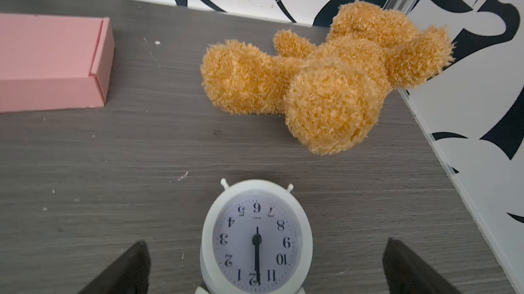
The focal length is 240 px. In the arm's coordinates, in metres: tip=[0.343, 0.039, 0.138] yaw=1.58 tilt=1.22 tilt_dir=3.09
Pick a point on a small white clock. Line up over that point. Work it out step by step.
Small white clock: pixel (256, 251)
Going straight down, the gripper lands at: (245, 293)
Error right in the image: about 0.008 m
Error up in the image: about 0.026 m
Image right, in the arm's axes = (cos(yaw), sin(yaw)) = (cos(1.58), sin(1.58)) = (-0.009, 1.000)
Image up, in the arm's axes = (-sin(yaw), cos(yaw)) = (-1.000, -0.009)
Move = error right * image right + error up * image up = 0.008 * (-0.009, 1.000) + 0.026 * (-1.000, -0.009) = (-0.026, 0.008) m
Target = tip + move = (0.343, 0.039) + (-0.026, 0.008) = (0.317, 0.047) m
Length of the move = sqrt((-0.026)^2 + 0.008^2) = 0.027 m
Lined up already (within 0.02 m)? 0.027 >= 0.02, so no
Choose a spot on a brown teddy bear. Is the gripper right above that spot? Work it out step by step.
Brown teddy bear: pixel (328, 75)
Going straight down, the gripper lands at: (245, 293)
Error right in the image: about 0.043 m
Error up in the image: about 0.103 m
Image right, in the arm's axes = (cos(yaw), sin(yaw)) = (cos(1.58), sin(1.58)) = (-0.009, 1.000)
Image up, in the arm's axes = (-sin(yaw), cos(yaw)) = (-1.000, -0.009)
Move = error right * image right + error up * image up = 0.043 * (-0.009, 1.000) + 0.103 * (-1.000, -0.009) = (-0.103, 0.042) m
Target = tip + move = (0.343, 0.039) + (-0.103, 0.042) = (0.240, 0.081) m
Length of the move = sqrt((-0.103)^2 + 0.042^2) = 0.111 m
Lined up (within 0.02 m)? 0.111 >= 0.02, so no
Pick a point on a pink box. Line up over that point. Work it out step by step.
Pink box: pixel (20, 62)
Going straight down, the gripper lands at: (245, 293)
Error right in the image: about -0.233 m
Error up in the image: about 0.174 m
Image right, in the arm's axes = (cos(yaw), sin(yaw)) = (cos(1.58), sin(1.58)) = (-0.009, 1.000)
Image up, in the arm's axes = (-sin(yaw), cos(yaw)) = (-1.000, -0.009)
Move = error right * image right + error up * image up = -0.233 * (-0.009, 1.000) + 0.174 * (-1.000, -0.009) = (-0.172, -0.235) m
Target = tip + move = (0.343, 0.039) + (-0.172, -0.235) = (0.171, -0.196) m
Length of the move = sqrt((-0.172)^2 + (-0.235)^2) = 0.291 m
Lined up already (within 0.02 m)? 0.291 >= 0.02, so no
